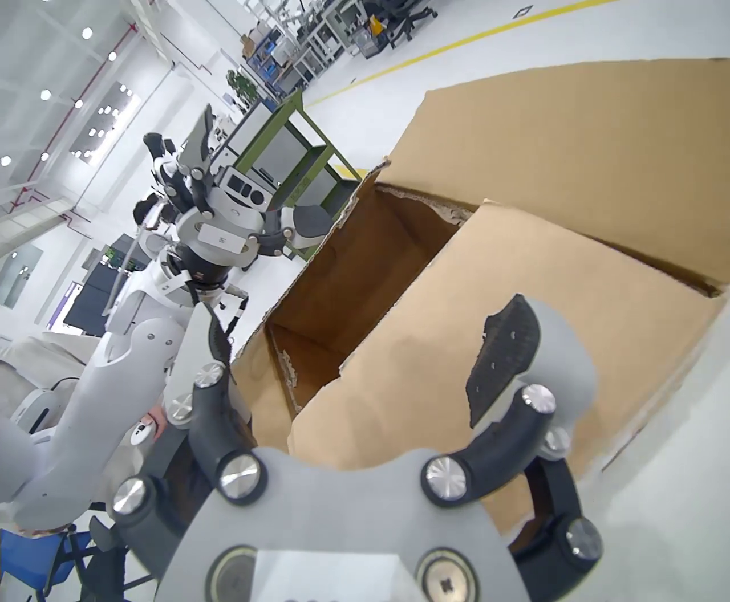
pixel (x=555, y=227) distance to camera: 14.5cm
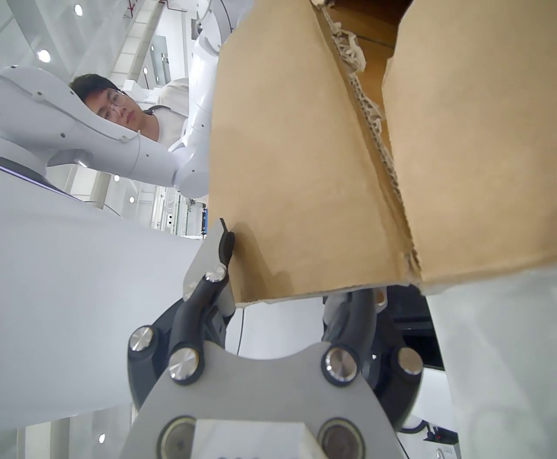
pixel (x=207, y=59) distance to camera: 33.6cm
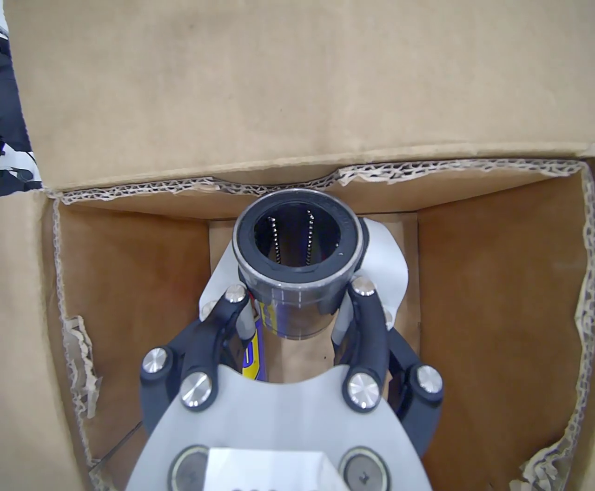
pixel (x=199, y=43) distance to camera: 7.4cm
